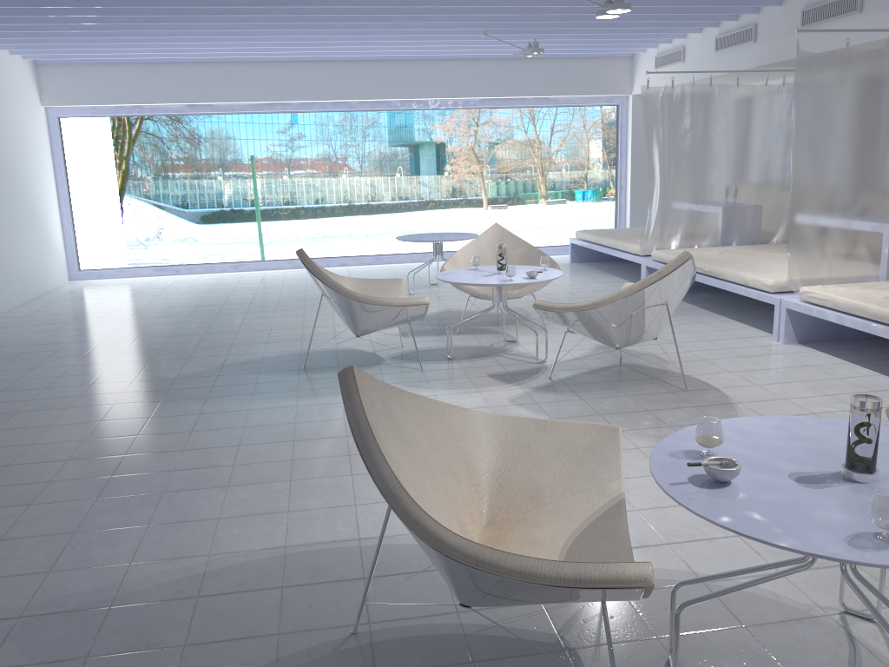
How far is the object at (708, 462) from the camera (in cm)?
172.5
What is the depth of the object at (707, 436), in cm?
187.4
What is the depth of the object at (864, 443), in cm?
171.2
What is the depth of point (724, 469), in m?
1.708
